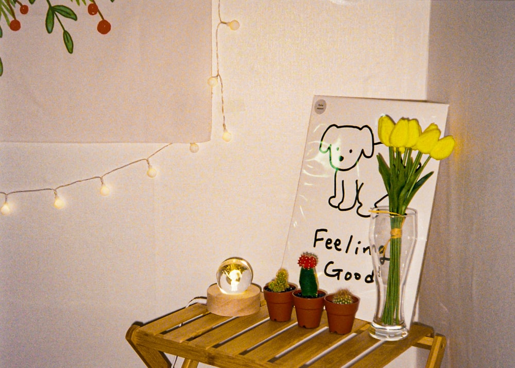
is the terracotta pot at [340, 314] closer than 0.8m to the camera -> No.
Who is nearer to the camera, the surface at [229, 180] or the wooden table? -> The wooden table.
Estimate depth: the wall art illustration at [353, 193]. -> Approx. 1.26m.
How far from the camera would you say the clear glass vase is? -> Approx. 1.14m.
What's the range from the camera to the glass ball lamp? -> Approx. 1.24m.
